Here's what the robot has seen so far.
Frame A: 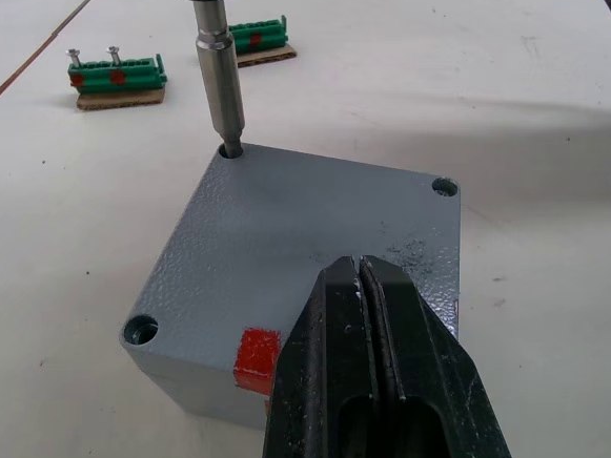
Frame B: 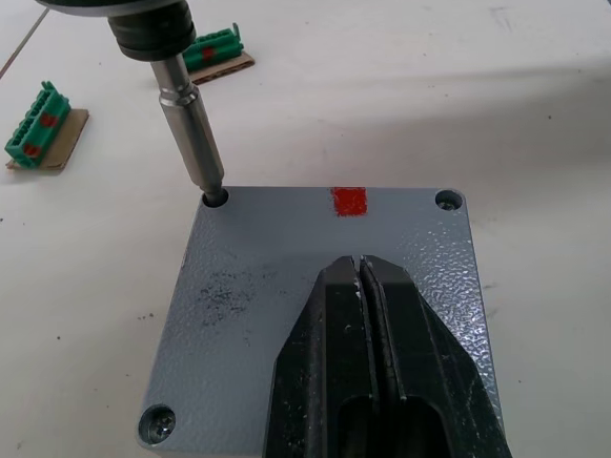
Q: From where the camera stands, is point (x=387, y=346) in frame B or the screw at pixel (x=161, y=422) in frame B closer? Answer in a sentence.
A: The nearer one is point (x=387, y=346) in frame B.
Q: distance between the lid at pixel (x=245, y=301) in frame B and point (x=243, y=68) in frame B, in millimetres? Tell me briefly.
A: Estimated: 187 millimeters.
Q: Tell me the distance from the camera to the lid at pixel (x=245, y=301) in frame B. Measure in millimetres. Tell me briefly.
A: Estimated at 102 millimeters.
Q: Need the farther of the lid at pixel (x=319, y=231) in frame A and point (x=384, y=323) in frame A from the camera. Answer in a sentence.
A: The lid at pixel (x=319, y=231) in frame A is deeper.
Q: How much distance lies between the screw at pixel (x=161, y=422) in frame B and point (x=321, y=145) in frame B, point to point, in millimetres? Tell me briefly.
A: Best guess: 151 millimeters.
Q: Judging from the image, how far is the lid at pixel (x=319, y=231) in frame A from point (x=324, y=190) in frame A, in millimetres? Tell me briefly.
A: About 15 millimeters, straight-line.
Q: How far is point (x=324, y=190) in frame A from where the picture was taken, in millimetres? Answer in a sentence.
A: I'd estimate 121 millimeters.
